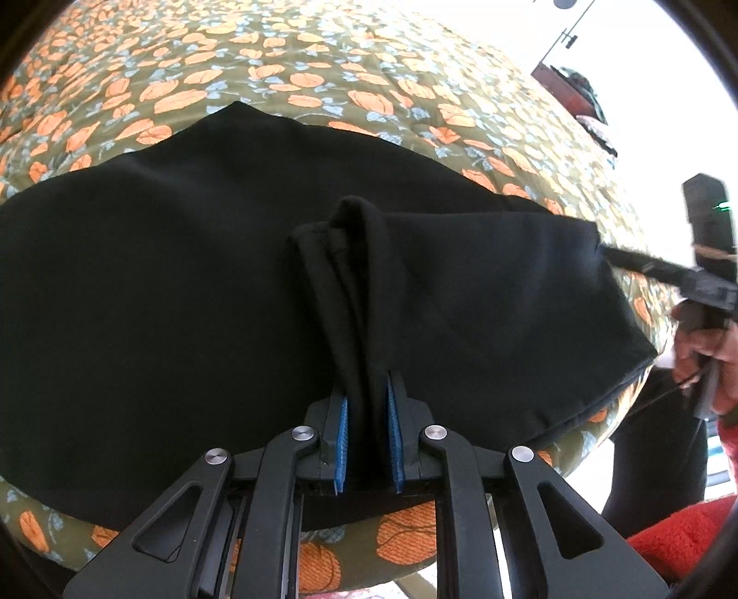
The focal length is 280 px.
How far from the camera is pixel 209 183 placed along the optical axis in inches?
5.00

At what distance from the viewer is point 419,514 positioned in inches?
4.26

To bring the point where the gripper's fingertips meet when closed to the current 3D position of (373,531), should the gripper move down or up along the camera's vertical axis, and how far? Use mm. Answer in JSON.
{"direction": "down", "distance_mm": 72}

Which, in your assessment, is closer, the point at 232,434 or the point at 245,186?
the point at 232,434

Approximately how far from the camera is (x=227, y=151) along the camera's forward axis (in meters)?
0.135

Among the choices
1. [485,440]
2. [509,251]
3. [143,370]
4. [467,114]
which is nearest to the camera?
[143,370]

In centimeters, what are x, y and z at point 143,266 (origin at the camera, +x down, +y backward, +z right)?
(-1.8, -10.1, -10.3)

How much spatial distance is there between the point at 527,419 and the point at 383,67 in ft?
1.371

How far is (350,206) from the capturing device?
144mm

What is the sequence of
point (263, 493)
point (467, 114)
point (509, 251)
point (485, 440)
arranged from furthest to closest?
point (467, 114) > point (509, 251) > point (485, 440) > point (263, 493)

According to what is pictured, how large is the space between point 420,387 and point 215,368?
90 millimetres

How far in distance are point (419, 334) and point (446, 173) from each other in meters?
0.128

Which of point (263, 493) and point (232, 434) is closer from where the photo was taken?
point (263, 493)

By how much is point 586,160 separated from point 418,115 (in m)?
0.474

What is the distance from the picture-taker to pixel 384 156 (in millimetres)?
170

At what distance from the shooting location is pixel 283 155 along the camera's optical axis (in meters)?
0.147

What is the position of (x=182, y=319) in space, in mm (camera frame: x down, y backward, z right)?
(6, -103, -78)

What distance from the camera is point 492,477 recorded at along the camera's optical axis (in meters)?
0.063

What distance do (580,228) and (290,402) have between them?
30.3cm

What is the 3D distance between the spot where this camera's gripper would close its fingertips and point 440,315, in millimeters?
50

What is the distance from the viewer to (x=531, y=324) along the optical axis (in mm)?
162

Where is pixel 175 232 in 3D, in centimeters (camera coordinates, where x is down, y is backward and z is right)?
(-3.4, -11.1, -9.0)

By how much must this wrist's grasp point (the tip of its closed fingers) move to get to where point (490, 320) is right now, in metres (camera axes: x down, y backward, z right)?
(-0.026, -0.021, 0.071)

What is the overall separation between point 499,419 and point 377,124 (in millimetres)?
244

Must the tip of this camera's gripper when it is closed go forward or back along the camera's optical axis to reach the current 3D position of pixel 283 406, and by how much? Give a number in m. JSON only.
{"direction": "back", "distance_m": 0.024}

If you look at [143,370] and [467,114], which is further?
[467,114]

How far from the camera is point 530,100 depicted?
0.456 meters
